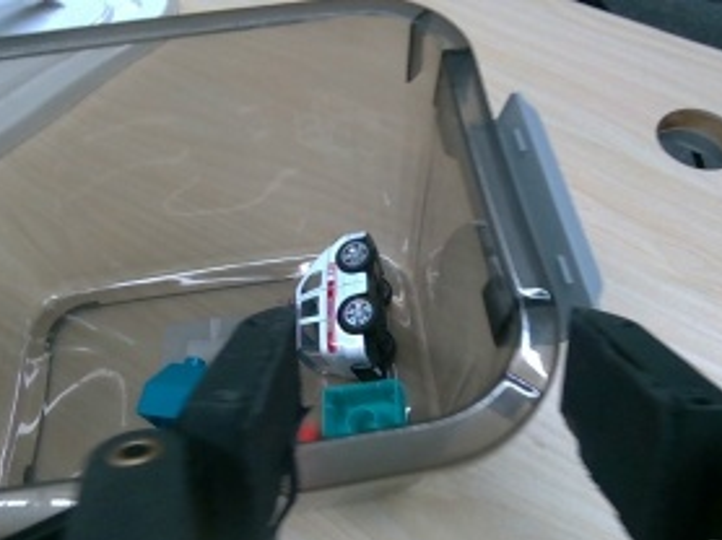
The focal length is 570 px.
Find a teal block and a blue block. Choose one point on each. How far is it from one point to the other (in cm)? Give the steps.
Teal block: at (367, 406), depth ≈ 23.0 cm
Blue block: at (170, 390), depth ≈ 23.2 cm
Difference in the image plane ≈ 8.1 cm
Depth difference = 23.2 − 23.0 = 0.2 cm
Distance = √(difference in the image plane² + depth difference²) = √(8.1² + 0.2²) = 8.1 cm
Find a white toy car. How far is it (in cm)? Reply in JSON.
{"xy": [344, 302], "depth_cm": 23.5}
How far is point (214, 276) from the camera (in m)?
0.30
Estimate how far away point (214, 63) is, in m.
0.21
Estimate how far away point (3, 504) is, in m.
0.11
